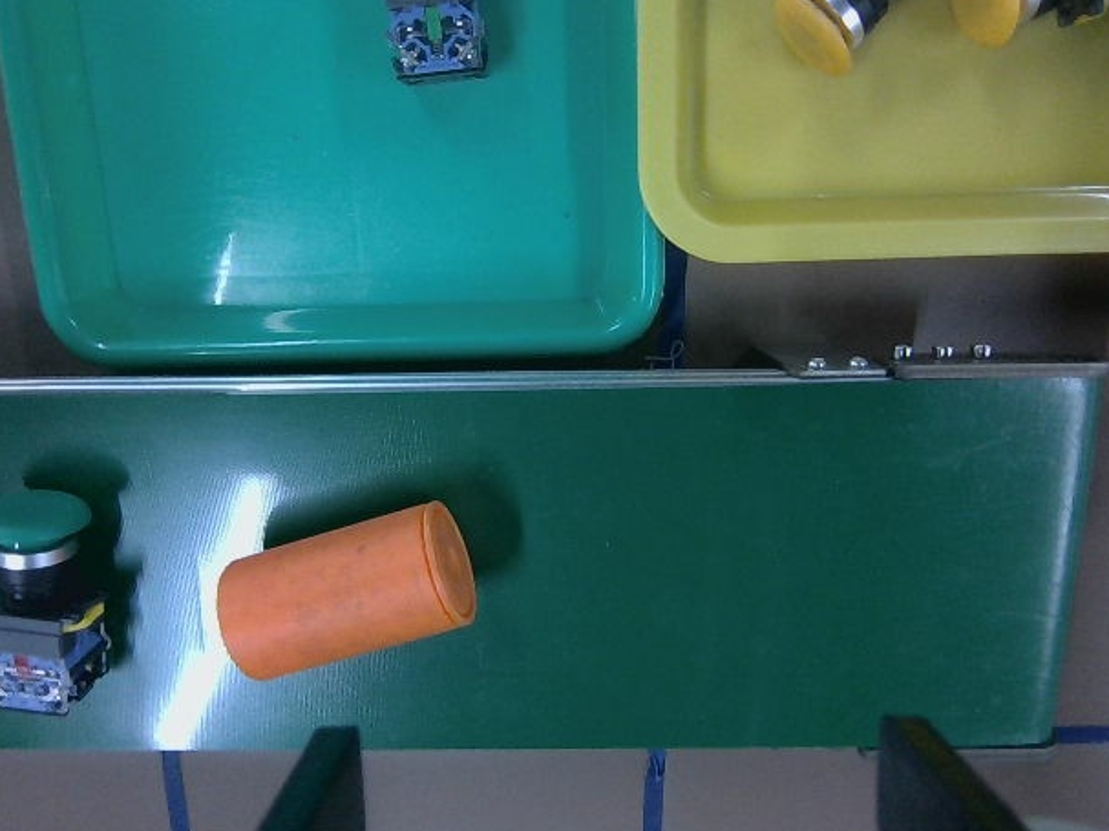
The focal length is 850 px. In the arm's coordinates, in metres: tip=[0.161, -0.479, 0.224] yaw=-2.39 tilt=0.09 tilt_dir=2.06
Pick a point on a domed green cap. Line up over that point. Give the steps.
Domed green cap: pixel (30, 521)
Where the gripper would land: (594, 508)
Error right in the picture ≈ -0.203 m
Error up in the picture ≈ 0.002 m
Picture right, in the arm's axes = (cos(yaw), sin(yaw)) = (cos(-2.39), sin(-2.39)) = (-0.731, -0.683)
Picture up, in the arm's axes = (-sin(yaw), cos(yaw)) = (0.683, -0.731)
Move = error right × picture right + error up × picture up = -0.203 × (-0.731, -0.683) + 0.002 × (0.683, -0.731) = (0.150, 0.137) m
New position = tip + move = (0.161, -0.479) + (0.150, 0.137) = (0.311, -0.342) m
Length of the move = √(0.150² + 0.137²) = 0.203 m
Already lined up (within 0.02 m)? 0.203 ≥ 0.02, so no
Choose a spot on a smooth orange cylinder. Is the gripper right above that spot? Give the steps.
Smooth orange cylinder: pixel (384, 581)
Where the gripper would land: (594, 508)
Error right in the picture ≈ -0.074 m
Error up in the picture ≈ -0.017 m
Picture right, in the arm's axes = (cos(yaw), sin(yaw)) = (cos(-2.39), sin(-2.39)) = (-0.731, -0.683)
Picture up, in the arm's axes = (-sin(yaw), cos(yaw)) = (0.683, -0.731)
Move = error right × picture right + error up × picture up = -0.074 × (-0.731, -0.683) + (-0.017) × (0.683, -0.731) = (0.042, 0.063) m
New position = tip + move = (0.161, -0.479) + (0.042, 0.063) = (0.203, -0.416) m
Length of the move = √(0.042² + 0.063²) = 0.076 m
Lined up (within 0.02 m)? 0.076 ≥ 0.02, so no
